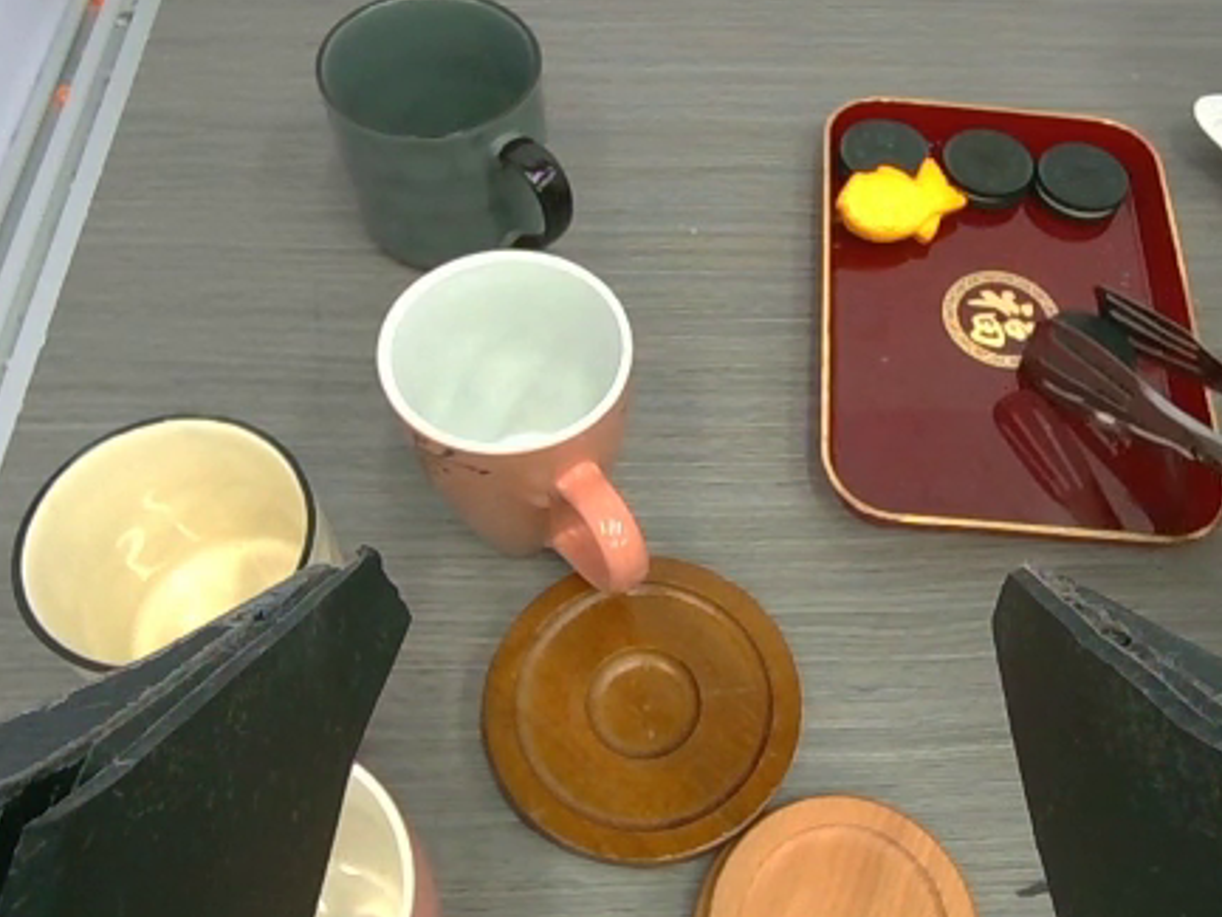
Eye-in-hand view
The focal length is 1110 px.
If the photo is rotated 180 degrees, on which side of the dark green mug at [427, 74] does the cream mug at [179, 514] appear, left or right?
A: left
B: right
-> B
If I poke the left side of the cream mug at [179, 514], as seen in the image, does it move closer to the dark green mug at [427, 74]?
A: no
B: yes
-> B
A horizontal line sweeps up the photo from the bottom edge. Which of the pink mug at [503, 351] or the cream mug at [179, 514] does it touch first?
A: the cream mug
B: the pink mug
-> A
